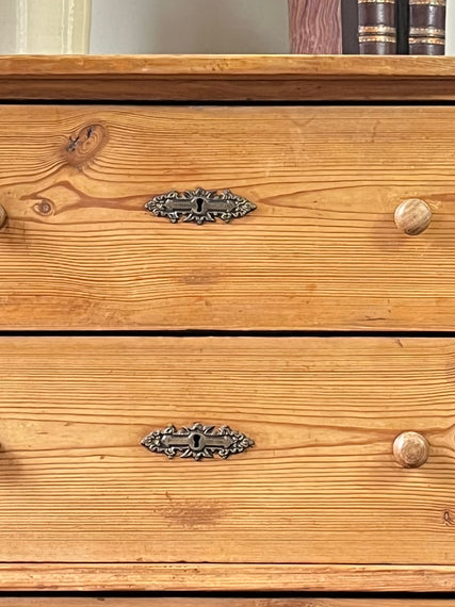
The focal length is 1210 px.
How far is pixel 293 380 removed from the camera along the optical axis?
1.22 meters

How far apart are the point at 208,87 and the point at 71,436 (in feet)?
1.23

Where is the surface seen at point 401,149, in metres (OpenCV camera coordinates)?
(0.18, -0.16, 1.22)

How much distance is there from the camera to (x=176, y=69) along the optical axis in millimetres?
1183

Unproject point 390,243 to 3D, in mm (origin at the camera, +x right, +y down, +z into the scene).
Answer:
(164, -61, 1225)

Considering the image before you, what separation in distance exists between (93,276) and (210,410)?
0.58ft

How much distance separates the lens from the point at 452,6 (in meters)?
1.65

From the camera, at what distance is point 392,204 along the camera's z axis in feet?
4.01

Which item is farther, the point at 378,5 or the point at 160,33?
the point at 160,33

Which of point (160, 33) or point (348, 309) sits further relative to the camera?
point (160, 33)

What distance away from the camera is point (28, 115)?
121 centimetres

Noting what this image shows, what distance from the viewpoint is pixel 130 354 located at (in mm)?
1218

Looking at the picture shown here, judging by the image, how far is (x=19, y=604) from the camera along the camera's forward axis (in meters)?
1.22

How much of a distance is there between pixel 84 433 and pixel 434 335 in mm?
363

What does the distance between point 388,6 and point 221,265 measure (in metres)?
0.37

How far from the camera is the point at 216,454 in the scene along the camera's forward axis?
4.00ft

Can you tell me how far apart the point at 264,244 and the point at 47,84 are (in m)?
0.27

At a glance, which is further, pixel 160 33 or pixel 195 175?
pixel 160 33

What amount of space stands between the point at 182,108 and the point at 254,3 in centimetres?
48

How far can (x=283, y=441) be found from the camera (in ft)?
4.01

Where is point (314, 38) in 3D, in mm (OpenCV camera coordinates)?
(106, -320, 1443)
